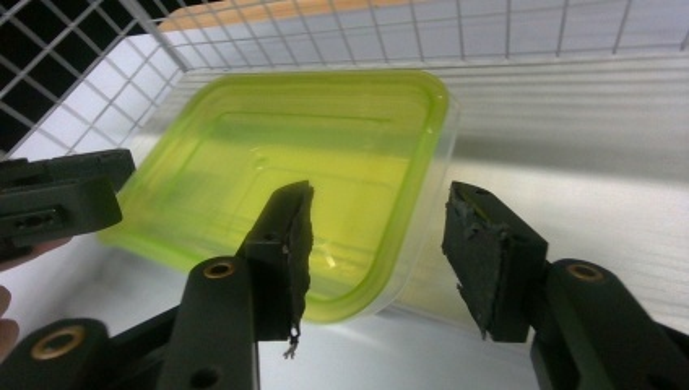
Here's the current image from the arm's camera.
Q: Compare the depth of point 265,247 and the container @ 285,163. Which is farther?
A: The container @ 285,163, I'd say.
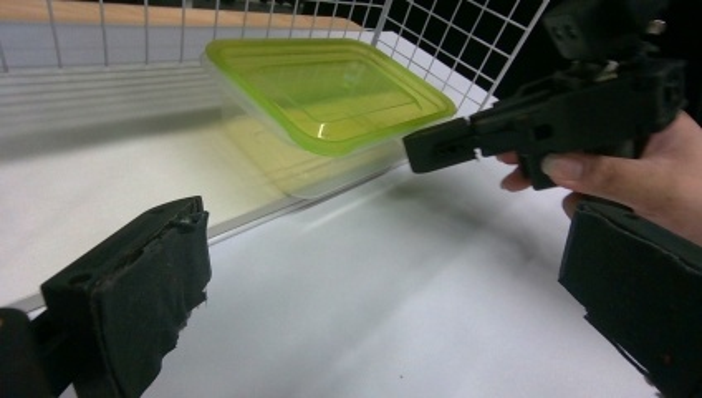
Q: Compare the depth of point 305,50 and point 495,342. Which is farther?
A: Point 305,50, I'd say.
